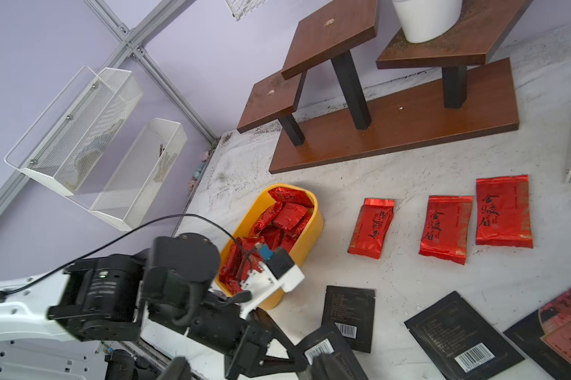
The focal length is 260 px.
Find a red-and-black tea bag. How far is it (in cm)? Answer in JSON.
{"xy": [376, 209], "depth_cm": 45.3}
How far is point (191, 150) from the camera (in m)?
0.979
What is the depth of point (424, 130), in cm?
47.7
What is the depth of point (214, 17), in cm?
64.5
